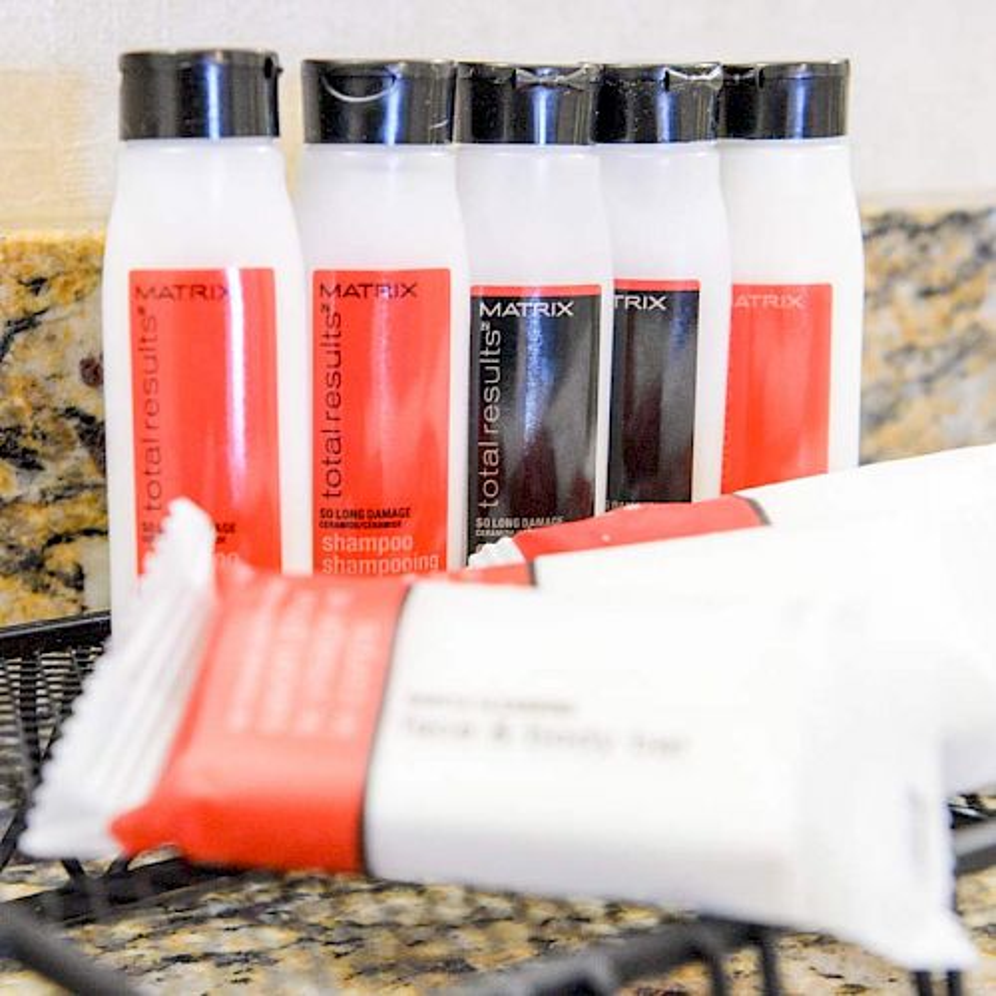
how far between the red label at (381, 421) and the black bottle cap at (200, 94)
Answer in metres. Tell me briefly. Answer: Estimated: 0.068 metres.
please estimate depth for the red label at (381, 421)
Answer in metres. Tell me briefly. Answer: Roughly 0.471 metres.
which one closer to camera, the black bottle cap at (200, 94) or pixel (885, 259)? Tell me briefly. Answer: It's the black bottle cap at (200, 94).
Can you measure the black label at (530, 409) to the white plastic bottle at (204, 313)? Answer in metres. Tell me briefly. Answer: Around 0.069 metres.
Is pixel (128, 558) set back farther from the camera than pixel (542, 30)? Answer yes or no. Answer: no
